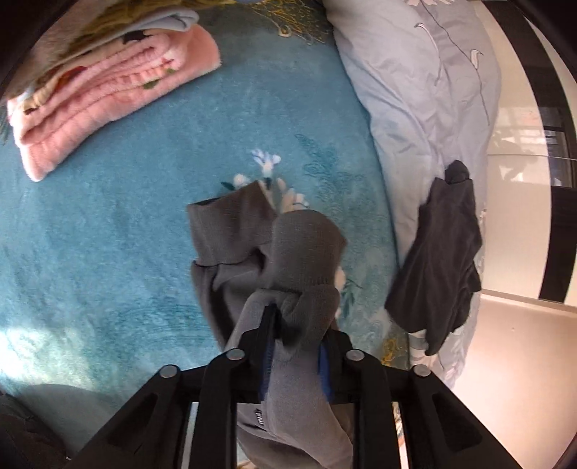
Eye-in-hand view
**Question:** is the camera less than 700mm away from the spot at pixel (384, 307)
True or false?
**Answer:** true

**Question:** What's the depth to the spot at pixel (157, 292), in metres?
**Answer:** 0.173m

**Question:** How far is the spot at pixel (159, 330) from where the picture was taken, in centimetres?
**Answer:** 17.4cm

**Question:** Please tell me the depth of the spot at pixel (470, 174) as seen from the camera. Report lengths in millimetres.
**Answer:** 508mm

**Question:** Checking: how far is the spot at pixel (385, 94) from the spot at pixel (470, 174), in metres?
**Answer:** 0.504m

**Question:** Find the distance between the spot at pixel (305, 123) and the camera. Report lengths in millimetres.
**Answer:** 246mm

